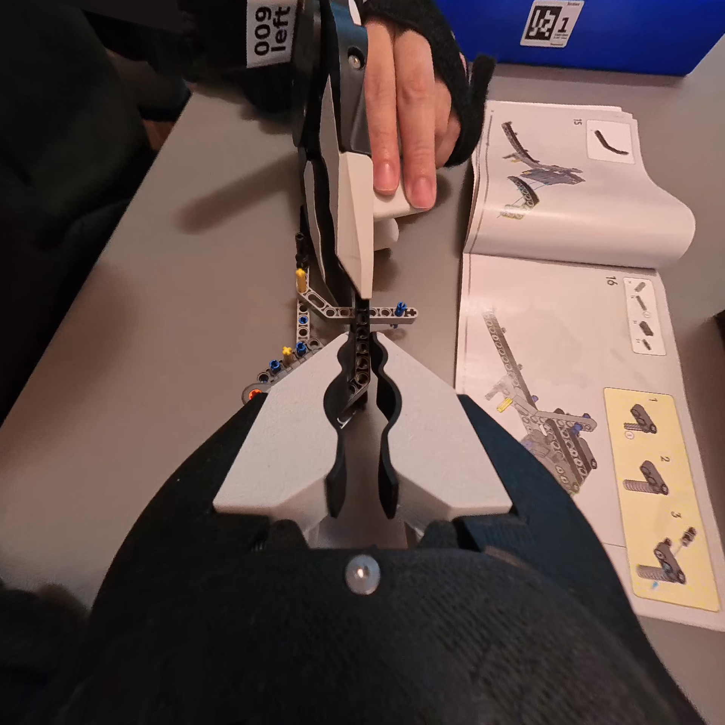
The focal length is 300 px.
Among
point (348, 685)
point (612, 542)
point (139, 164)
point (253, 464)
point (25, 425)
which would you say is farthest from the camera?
point (139, 164)

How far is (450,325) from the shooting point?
0.200 meters

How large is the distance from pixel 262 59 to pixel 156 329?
0.591ft

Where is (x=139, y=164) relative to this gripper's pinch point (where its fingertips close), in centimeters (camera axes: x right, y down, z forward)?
(-19.6, -15.9, 11.4)

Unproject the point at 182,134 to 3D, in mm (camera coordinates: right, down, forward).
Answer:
(-171, -217, 289)

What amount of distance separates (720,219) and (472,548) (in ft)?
1.038

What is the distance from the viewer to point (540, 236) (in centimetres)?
19.8

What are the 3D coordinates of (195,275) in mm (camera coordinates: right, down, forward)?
(-124, -65, 226)

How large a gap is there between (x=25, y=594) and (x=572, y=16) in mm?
555

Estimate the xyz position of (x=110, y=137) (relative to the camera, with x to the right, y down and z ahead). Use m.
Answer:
(-0.200, -0.178, 0.241)

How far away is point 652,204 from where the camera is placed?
0.192 m

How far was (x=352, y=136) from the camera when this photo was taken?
0.135 meters

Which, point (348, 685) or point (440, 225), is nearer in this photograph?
point (348, 685)

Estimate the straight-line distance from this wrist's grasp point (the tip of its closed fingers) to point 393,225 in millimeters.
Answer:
95

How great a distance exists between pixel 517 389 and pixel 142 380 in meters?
0.235

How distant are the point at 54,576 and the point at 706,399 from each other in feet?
1.199

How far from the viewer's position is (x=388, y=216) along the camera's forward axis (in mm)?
158

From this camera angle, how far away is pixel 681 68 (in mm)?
275

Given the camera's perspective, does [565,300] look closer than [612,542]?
No

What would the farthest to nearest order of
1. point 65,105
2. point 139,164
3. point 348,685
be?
1. point 139,164
2. point 65,105
3. point 348,685

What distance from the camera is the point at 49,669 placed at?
0.143 meters

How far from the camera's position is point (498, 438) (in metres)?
0.079

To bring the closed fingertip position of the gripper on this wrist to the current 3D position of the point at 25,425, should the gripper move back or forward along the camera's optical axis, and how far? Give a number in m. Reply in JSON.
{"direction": "forward", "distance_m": 0.036}

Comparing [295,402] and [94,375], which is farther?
[94,375]

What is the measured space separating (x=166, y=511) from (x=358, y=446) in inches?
4.68

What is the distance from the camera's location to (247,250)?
9.15 inches

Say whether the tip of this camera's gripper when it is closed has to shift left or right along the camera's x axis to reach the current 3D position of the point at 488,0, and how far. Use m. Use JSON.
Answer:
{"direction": "right", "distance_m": 0.109}
